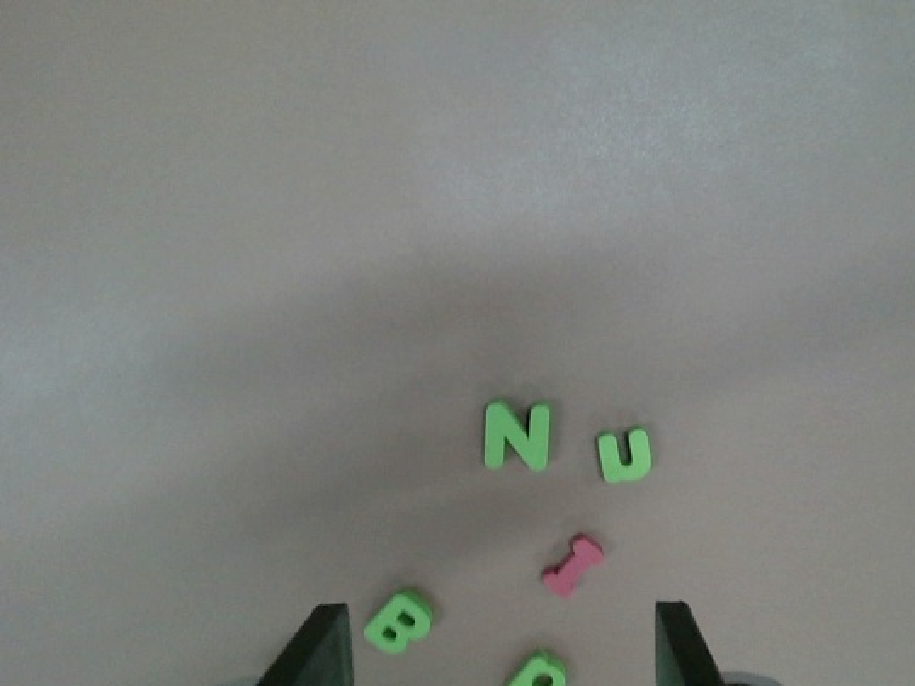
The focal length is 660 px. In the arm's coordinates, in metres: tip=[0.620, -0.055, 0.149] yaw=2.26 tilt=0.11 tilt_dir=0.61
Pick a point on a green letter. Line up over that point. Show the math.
Green letter: pixel (529, 441)
Going straight down, the gripper lands at: (522, 443)
Gap right in the picture ≈ 0.003 m
Gap up in the picture ≈ 0.001 m
Picture right, in the arm's axes = (cos(yaw), sin(yaw)) = (cos(2.26), sin(2.26)) = (-0.636, 0.772)
Picture up, in the arm's axes = (-sin(yaw), cos(yaw)) = (-0.772, -0.636)
Move = gap right × picture right + gap up × picture up = 0.003 × (-0.636, 0.772) + 0.001 × (-0.772, -0.636) = (-0.003, 0.002) m
New position = tip + move = (0.620, -0.055) + (-0.003, 0.002) = (0.617, -0.053) m
Distance to move = √((-0.003)² + 0.002²) = 0.004 m
Lined up before moving (within 0.02 m)? 0.004 < 0.02, so yes
